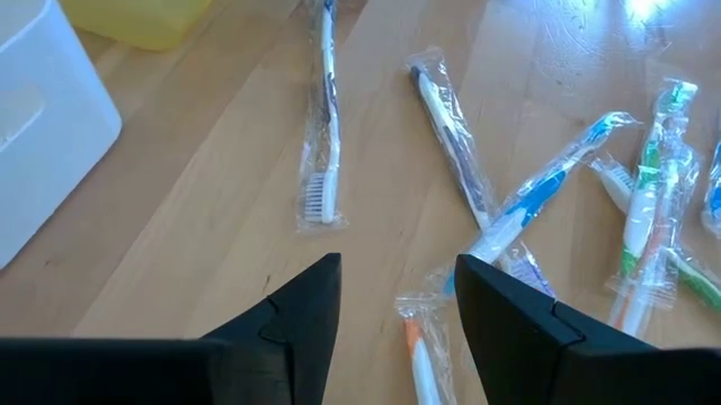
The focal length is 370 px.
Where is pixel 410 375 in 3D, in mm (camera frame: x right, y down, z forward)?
(23, 84, 181)

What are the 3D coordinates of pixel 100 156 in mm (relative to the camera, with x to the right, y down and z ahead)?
(-150, -28, 206)

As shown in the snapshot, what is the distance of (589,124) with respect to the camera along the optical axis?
0.267 metres

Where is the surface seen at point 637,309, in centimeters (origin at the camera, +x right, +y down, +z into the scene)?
(14.1, 5.3, 18.6)

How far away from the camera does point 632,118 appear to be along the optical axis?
27.4cm

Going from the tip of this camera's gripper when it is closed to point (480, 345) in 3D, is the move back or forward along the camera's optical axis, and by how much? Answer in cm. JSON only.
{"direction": "back", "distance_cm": 2.2}

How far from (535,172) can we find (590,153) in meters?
0.049

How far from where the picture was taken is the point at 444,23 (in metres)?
0.296

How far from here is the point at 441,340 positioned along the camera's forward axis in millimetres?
189

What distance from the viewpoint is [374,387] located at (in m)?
0.176

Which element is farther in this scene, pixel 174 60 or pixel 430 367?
pixel 174 60

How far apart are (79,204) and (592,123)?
0.337 metres

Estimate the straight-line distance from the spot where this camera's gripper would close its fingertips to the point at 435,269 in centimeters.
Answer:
10.2

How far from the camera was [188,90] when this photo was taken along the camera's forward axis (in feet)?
0.780

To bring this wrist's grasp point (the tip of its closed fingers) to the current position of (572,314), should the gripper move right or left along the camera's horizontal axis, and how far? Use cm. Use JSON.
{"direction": "right", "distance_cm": 3.0}

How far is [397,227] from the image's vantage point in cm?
21.3

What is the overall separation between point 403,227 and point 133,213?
0.151 meters

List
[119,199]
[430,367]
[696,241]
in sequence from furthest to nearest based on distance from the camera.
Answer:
[696,241] → [119,199] → [430,367]

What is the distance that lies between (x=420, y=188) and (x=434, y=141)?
3.8 centimetres

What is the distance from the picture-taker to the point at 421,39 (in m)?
0.284

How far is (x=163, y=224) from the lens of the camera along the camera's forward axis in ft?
0.650

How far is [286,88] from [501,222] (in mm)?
164

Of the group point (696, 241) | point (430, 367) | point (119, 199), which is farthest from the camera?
point (696, 241)

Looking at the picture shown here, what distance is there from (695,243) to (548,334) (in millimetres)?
246

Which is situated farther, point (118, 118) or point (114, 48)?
point (114, 48)

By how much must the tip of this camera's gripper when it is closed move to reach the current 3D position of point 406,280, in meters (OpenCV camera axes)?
(0.013, 0.022, 0.091)

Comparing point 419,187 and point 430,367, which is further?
point 419,187
